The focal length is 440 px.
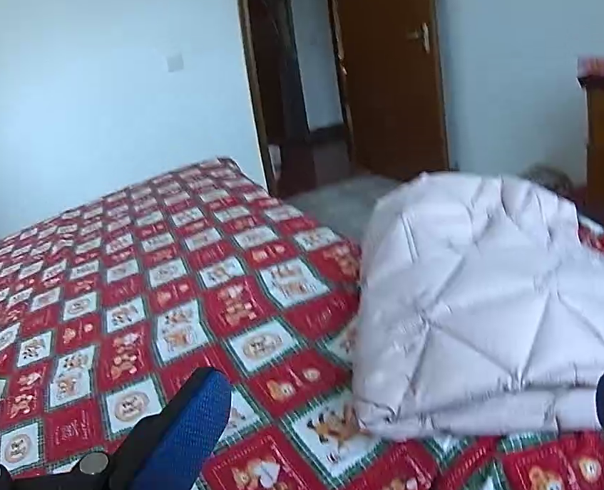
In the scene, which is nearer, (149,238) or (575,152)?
(149,238)

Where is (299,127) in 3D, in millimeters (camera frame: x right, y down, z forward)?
(-49, -1133, 4210)

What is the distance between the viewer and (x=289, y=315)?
59.8 cm

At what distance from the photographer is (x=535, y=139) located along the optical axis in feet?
6.034

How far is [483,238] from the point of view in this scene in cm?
45.9

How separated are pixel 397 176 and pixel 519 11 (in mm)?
1392

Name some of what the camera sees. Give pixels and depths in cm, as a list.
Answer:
- pale quilted jacket (493,307): 35.8 cm
- red patterned cover (122,322): 68.0 cm

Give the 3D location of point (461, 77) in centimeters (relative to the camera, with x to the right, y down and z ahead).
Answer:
(83.0, -92.5, 216.0)

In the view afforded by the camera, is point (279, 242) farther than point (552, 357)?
Yes

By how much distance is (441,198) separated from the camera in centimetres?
53.0

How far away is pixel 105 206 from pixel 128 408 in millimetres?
1076

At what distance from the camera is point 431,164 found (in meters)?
2.473

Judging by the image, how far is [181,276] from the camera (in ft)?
2.543

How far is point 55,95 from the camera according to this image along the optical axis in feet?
6.732

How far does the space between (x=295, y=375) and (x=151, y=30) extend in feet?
7.626

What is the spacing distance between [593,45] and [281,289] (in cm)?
162.4

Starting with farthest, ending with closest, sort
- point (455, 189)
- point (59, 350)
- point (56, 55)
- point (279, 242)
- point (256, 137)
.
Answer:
point (256, 137) > point (56, 55) > point (279, 242) > point (59, 350) > point (455, 189)

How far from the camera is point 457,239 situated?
46.9cm
